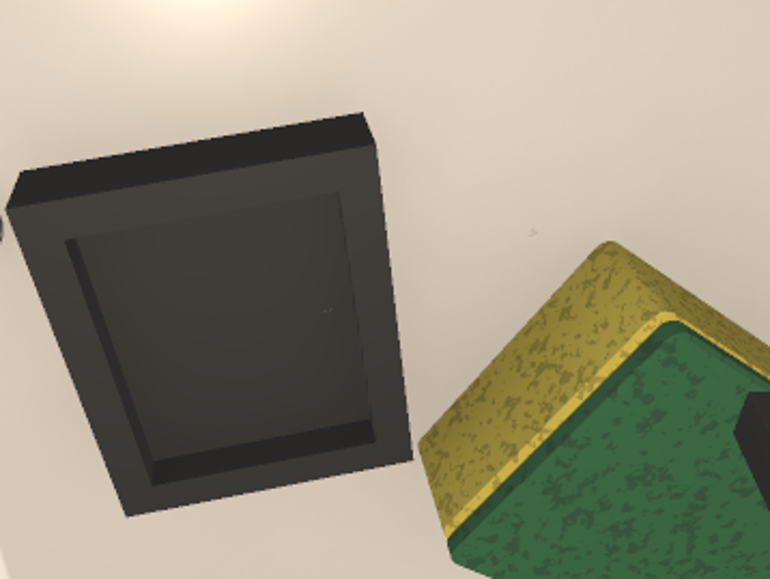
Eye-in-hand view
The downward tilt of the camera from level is 56 deg.
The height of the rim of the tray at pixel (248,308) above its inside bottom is 0.8 cm.
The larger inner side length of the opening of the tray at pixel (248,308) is 6.3 cm.
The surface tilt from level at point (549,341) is 90 deg.
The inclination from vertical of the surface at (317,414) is 90 deg.
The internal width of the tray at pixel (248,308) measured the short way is 5.0 cm.
